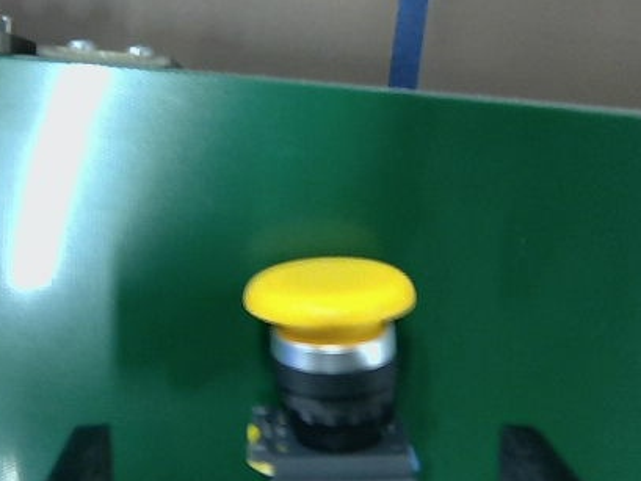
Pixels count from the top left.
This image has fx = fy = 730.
Prompt: For the TCP to reach the yellow button @ (323, 301), what translation is needed in the TCP frame?
Response: 0.3 centimetres to the right, 2.9 centimetres up and 1.7 centimetres forward.

